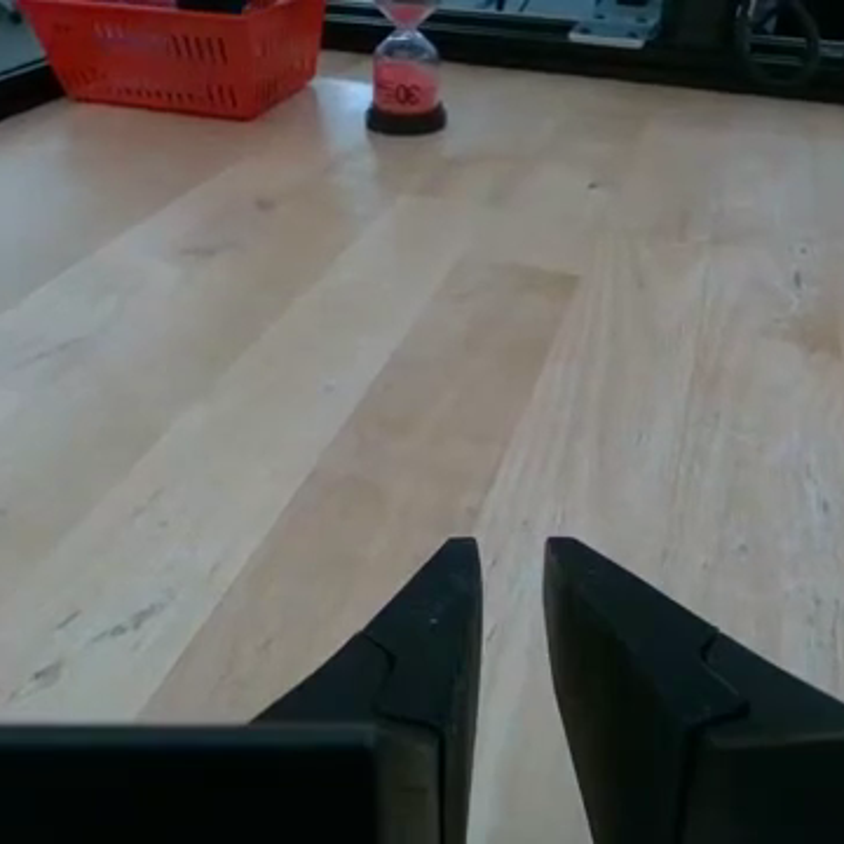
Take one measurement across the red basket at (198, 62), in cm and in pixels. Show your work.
Physical size ~ 15.7 cm
Edges: (48, 59), (317, 59)
Apparent size = 317 - 48 = 269 px
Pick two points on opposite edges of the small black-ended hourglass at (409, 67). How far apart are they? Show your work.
Physical size ~ 3.4 cm
Edges: (373, 67), (437, 67)
Apparent size = 437 - 373 = 64 px
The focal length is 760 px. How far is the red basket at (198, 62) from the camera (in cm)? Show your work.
Distance = focal length * physical size / apparent size = 760 * 15.7 / 269 = 44.4 cm
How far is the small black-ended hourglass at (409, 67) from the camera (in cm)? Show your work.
Distance = focal length * physical size / apparent size = 760 * 3.4 / 64 = 40.4 cm
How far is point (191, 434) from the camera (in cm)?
21.7
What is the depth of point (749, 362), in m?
0.249
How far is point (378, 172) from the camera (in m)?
0.372
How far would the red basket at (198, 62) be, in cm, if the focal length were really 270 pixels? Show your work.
Distance = focal length * physical size / apparent size = 270 * 15.7 / 269 = 15.8 cm
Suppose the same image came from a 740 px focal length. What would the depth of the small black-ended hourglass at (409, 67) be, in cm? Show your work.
Distance = focal length * physical size / apparent size = 740 * 3.4 / 64 = 39.3 cm
